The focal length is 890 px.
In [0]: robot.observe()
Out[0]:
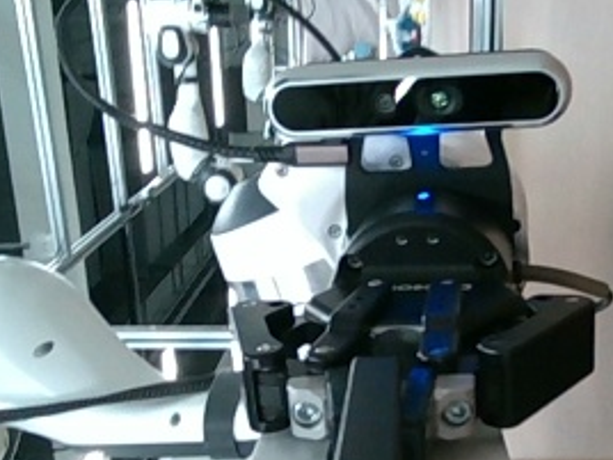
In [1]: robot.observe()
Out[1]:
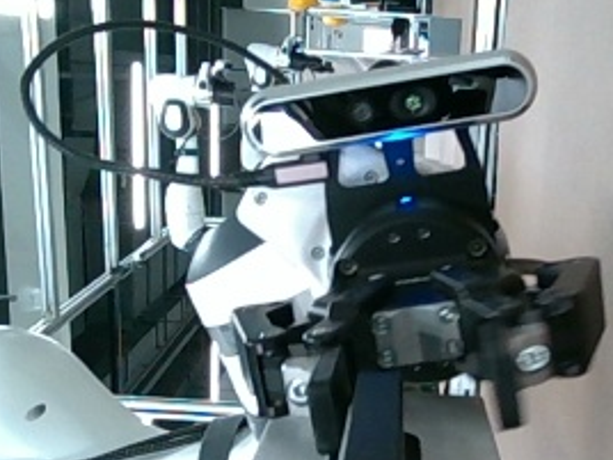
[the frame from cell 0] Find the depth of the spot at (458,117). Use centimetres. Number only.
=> 30.4
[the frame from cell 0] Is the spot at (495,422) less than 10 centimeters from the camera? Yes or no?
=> no
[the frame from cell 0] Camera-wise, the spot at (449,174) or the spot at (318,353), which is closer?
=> spot at (318,353)
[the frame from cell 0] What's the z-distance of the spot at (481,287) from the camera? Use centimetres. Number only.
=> 27.8
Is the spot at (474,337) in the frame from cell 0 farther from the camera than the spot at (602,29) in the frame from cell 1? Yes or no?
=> no
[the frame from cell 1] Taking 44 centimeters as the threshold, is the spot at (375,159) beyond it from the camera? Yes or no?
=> no
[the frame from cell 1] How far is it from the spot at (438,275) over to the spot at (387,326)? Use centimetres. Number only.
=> 2.4
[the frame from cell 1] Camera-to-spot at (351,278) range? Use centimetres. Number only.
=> 29.5
